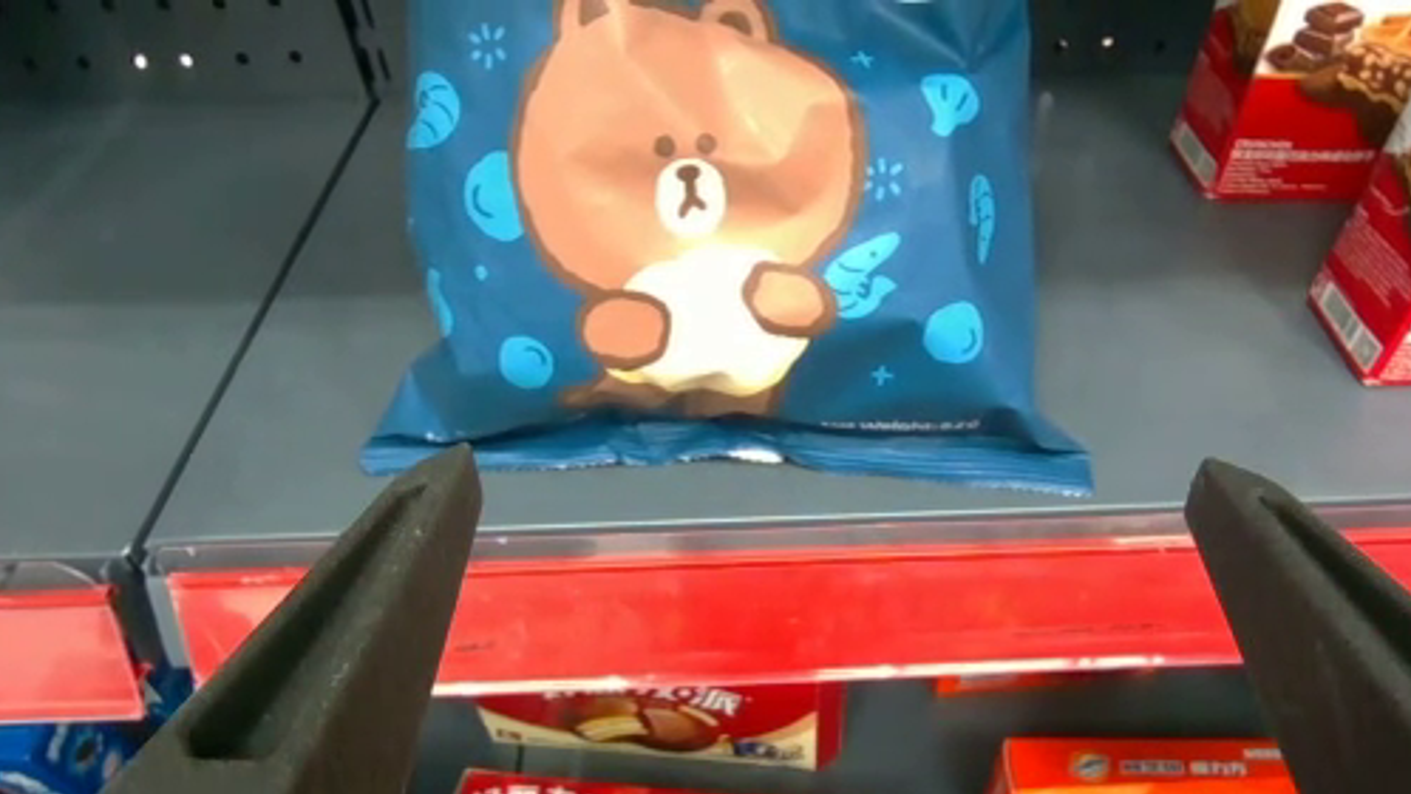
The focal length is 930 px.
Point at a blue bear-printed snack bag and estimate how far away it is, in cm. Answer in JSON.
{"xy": [718, 174], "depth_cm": 22.7}
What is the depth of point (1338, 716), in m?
0.088
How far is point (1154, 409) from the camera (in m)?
0.292
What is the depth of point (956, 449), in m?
0.271
